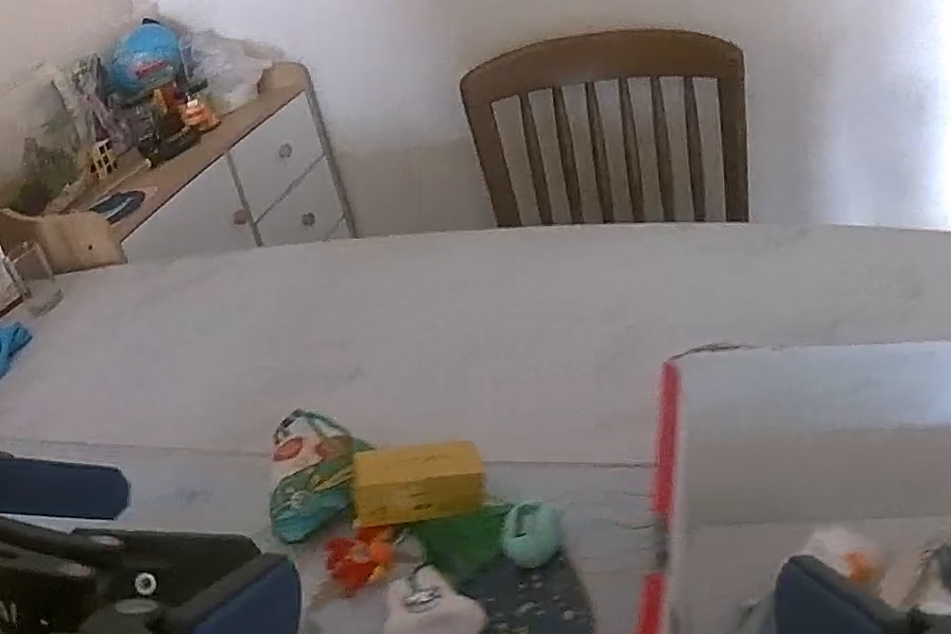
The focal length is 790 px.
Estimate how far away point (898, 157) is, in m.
1.211
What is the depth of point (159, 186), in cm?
99.4
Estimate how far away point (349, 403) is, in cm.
54.3
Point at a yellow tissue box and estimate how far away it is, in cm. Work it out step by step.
Pixel: (397, 482)
Edges: (354, 491), (484, 477)
Size in the image = sqrt((484 - 354)^2 + (491 - 477)^2) = 131 px
Actual size ≈ 7.0 cm
Distance = focal length * actual size / size in the image = 790 * 7.0 / 131 = 42.2 cm
